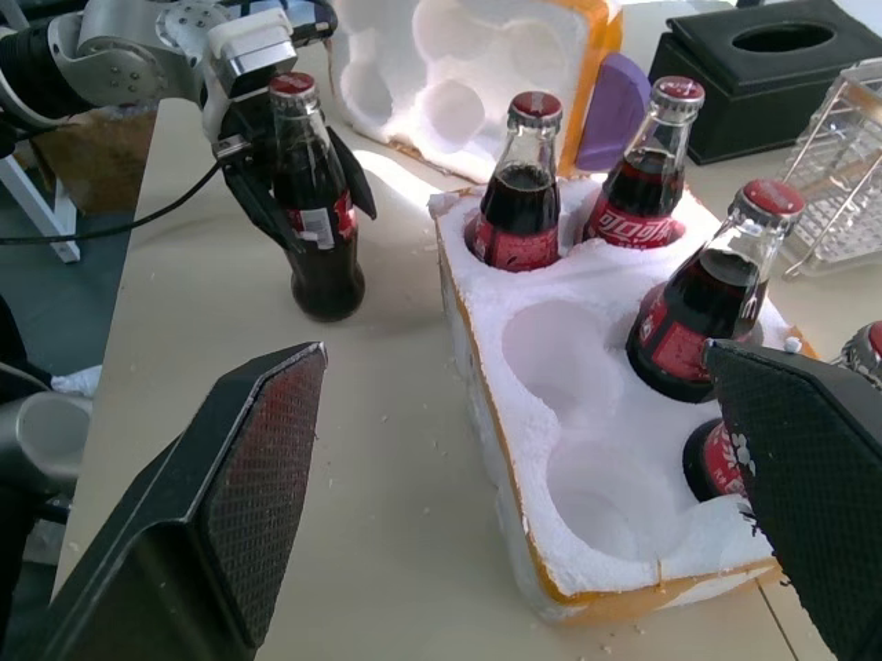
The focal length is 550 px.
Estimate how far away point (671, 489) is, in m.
0.270
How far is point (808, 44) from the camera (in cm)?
56.2
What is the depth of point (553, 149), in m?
0.297
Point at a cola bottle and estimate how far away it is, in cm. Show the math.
Location: (310, 189)
Edges: (278, 203), (347, 190)
Apparent size = √((347 − 278)² + (203 − 190)²) = 70 px
Physical size ≈ 4.5 cm
Depth = focal length × physical size ÷ apparent size = 550 × 4.5 ÷ 70 = 35.4 cm
